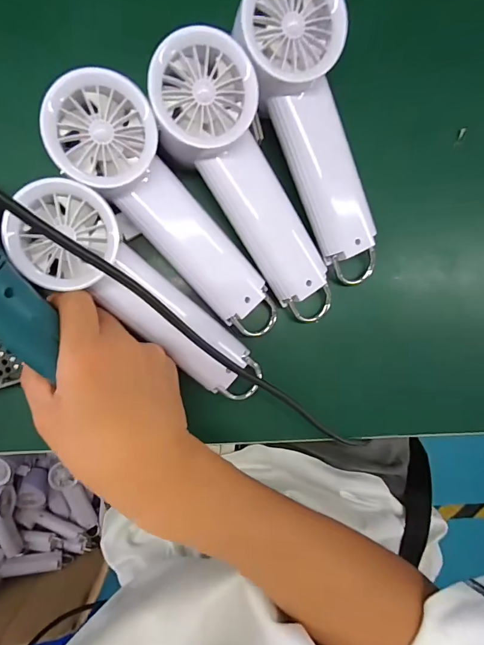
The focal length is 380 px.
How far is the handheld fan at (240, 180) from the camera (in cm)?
25.8
